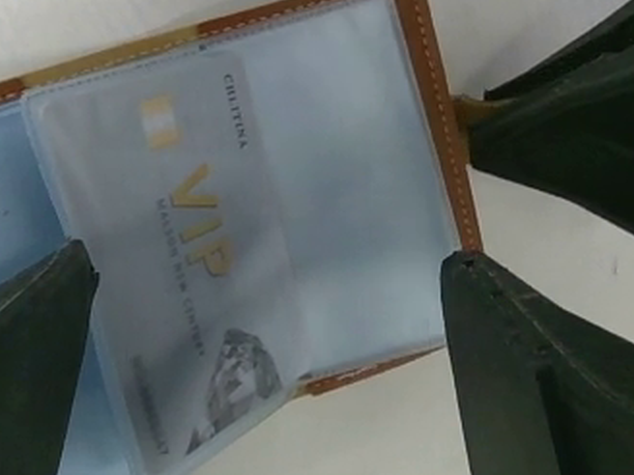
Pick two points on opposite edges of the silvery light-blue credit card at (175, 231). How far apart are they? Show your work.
Actual span ≈ 8.9 cm
Edge pixels: (128, 70), (236, 435)
Span in pixels = √((236 − 128)² + (435 − 70)²) = 381 px
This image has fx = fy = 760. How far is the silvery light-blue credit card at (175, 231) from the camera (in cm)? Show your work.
Depth = focal length × actual span / span in pixels = 760 × 8.9 / 381 = 17.8 cm
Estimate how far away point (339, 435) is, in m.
0.222
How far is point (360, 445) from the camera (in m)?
0.226
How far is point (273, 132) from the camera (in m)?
0.183
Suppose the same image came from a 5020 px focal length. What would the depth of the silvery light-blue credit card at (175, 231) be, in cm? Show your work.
Depth = focal length × actual span / span in pixels = 5020 × 8.9 / 381 = 117.3 cm
